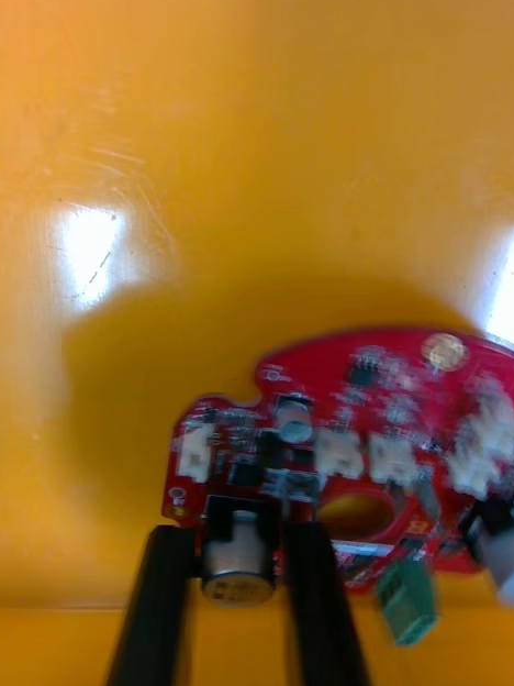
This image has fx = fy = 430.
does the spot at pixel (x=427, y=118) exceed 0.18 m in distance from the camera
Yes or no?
no
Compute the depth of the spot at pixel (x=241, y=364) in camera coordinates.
about 0.094 m
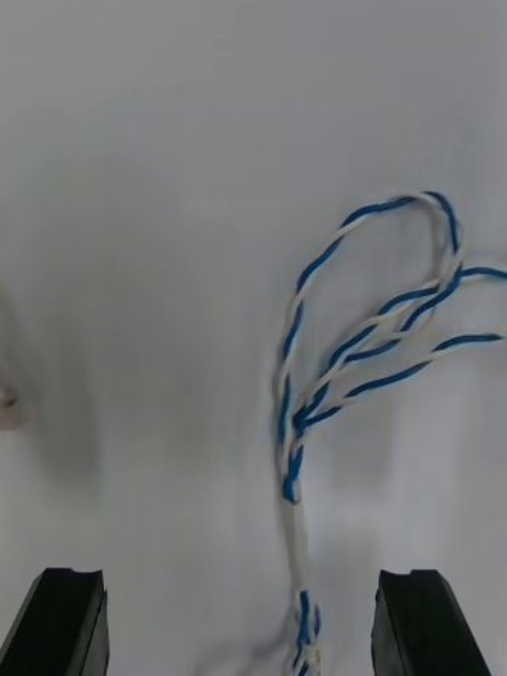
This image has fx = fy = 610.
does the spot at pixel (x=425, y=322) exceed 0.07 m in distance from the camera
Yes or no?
yes
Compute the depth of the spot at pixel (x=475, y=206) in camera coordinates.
about 0.101 m
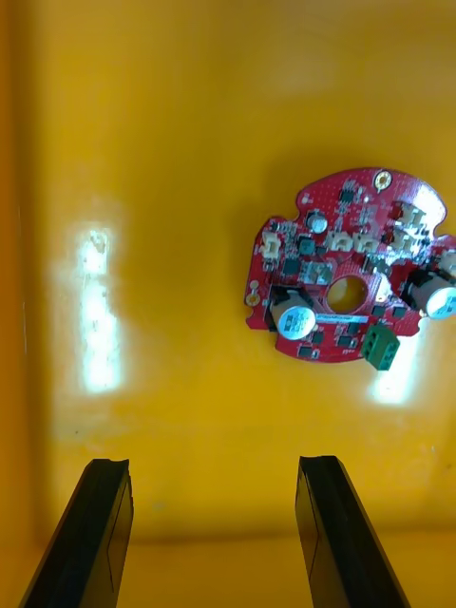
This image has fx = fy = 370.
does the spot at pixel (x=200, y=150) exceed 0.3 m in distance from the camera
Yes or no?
no
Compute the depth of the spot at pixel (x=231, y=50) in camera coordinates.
about 0.136 m
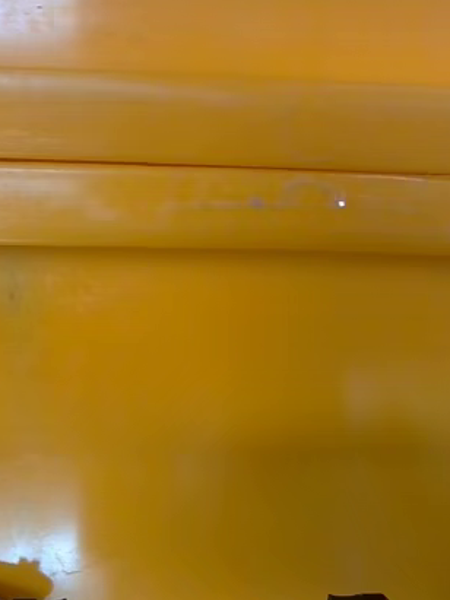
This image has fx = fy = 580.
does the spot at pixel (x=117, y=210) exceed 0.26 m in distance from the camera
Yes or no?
no
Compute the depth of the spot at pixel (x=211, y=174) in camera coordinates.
about 0.107 m
